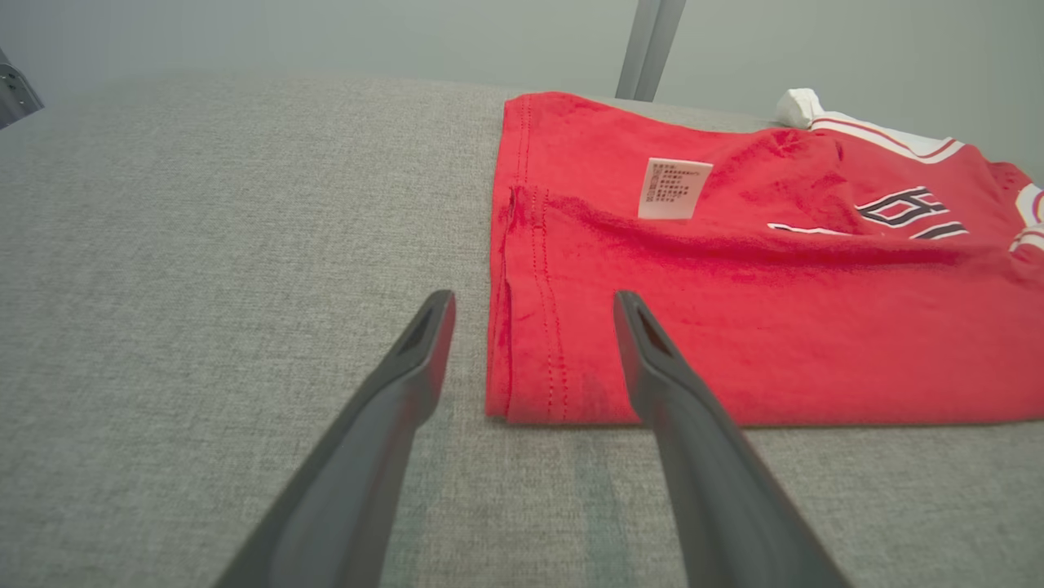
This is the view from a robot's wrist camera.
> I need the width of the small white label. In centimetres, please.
About 2.6 cm
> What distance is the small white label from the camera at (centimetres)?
About 17.6 cm
